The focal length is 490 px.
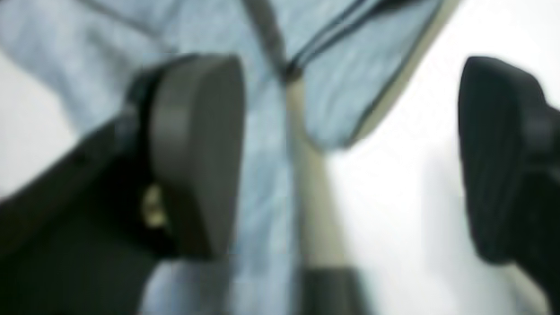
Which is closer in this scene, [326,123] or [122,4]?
[326,123]

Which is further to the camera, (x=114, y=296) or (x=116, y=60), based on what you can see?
(x=116, y=60)

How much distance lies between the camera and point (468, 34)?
0.154 m

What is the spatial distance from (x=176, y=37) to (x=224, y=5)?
1.50 inches

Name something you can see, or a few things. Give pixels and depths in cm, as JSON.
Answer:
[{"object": "shirt sleeve", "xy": [345, 1], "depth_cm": 18.1}]

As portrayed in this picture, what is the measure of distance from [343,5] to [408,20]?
2.7 cm

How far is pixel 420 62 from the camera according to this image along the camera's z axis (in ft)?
0.544

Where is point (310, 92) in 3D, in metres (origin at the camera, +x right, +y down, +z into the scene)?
(0.012, -0.026, 0.195)

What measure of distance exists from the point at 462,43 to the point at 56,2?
0.239 metres

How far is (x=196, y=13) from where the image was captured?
0.237 meters

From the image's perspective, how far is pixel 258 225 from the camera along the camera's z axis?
8.21 inches

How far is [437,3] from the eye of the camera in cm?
16.0

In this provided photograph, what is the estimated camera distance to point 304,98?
7.77 inches

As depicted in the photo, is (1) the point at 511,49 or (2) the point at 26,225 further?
(1) the point at 511,49

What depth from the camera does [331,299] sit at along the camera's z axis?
19.3 centimetres

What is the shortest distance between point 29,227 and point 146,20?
21.2 centimetres

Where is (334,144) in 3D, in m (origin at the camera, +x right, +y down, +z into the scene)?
(0.021, -0.005, 0.187)

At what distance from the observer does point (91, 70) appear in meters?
0.274
